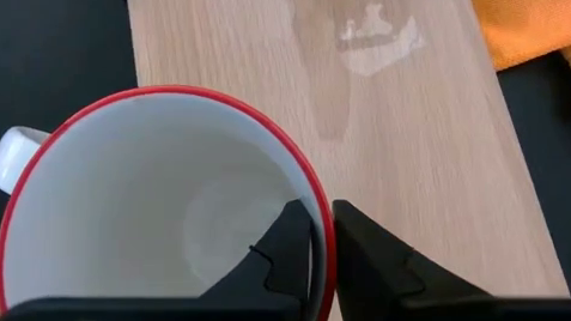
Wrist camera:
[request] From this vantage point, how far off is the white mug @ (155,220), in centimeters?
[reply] Roughly 13.0 cm.
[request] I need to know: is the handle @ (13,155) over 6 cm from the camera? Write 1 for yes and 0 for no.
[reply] 1
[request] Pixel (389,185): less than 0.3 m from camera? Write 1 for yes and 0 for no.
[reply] 1
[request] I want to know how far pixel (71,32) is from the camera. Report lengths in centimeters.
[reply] Roughly 27.1 cm.
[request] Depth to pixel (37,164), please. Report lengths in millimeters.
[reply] Roughly 100 mm.
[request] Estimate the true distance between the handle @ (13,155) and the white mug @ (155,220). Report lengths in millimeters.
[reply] Roughly 49 mm.
